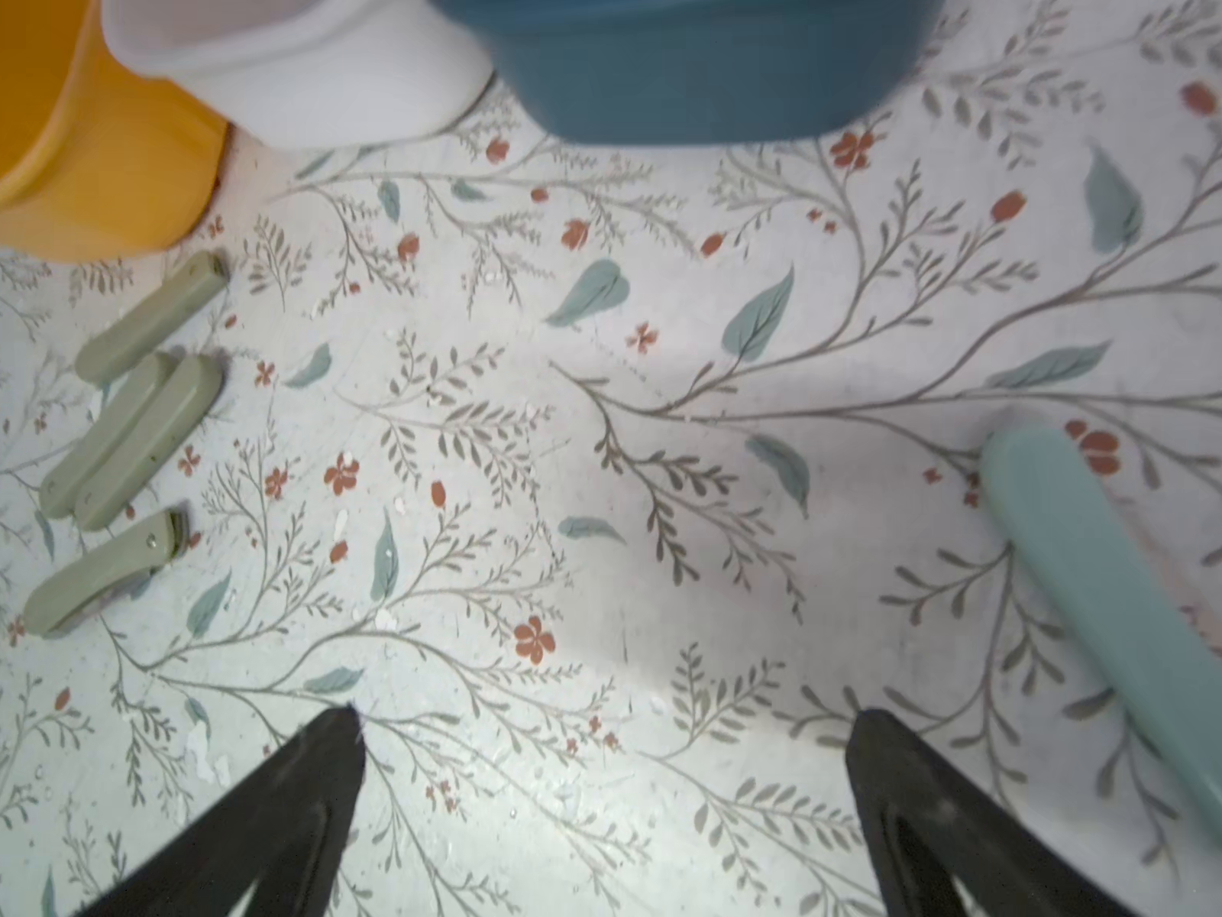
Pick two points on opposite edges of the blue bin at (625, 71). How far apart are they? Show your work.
True size ≈ 12.0 cm
Edge pixels: (499, 72), (907, 72)
Size in pixels = 907 − 499 = 408 px
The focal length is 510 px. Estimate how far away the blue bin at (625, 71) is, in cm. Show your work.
Depth = focal length × true size / size in pixels = 510 × 12.0 / 408 = 15.0 cm
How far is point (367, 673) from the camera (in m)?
0.192
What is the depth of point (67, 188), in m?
0.221
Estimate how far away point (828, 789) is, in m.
0.139
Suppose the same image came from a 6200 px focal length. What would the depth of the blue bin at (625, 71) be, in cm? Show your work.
Depth = focal length × true size / size in pixels = 6200 × 12.0 / 408 = 182.4 cm
